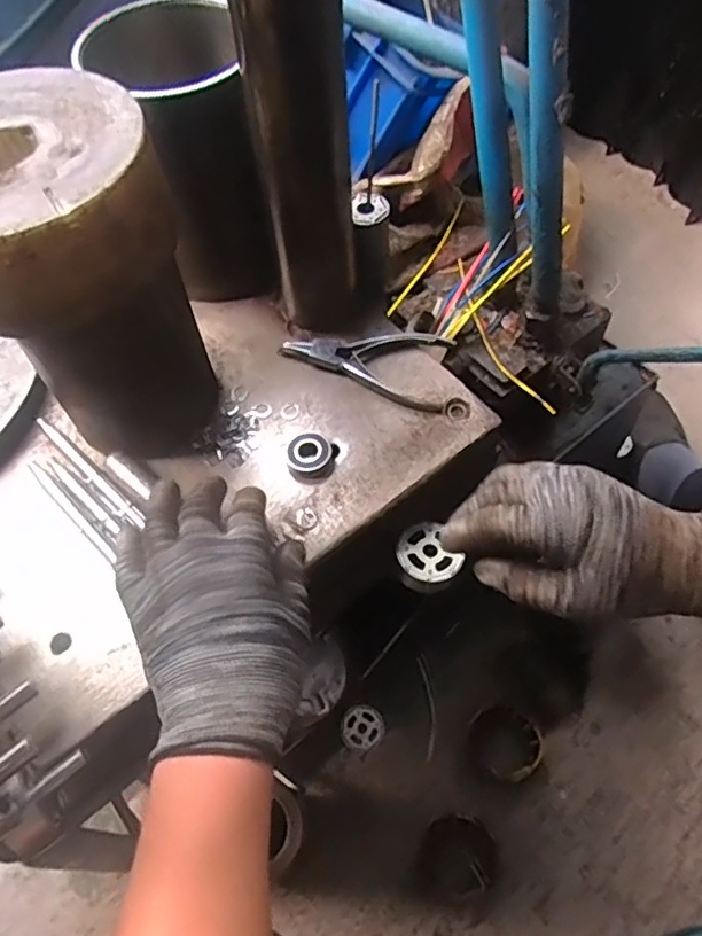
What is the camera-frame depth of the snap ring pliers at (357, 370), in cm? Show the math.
Edges: (279, 349), (468, 415)
Real span across the view: about 15.9 cm
Span in pixels = sqrt((468 - 279)^2 + (415 - 349)^2) = 200 px
Focal length: about 680 px
Depth = focal length * real span / span in pixels = 680 * 15.9 / 200 = 54.1 cm
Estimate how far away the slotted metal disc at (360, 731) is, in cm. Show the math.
Edges: (363, 703), (363, 753)
Real span across the view: about 6.1 cm
Span in pixels = 753 - 703 = 50 px
Depth = focal length * real span / span in pixels = 680 * 6.1 / 50 = 83.0 cm
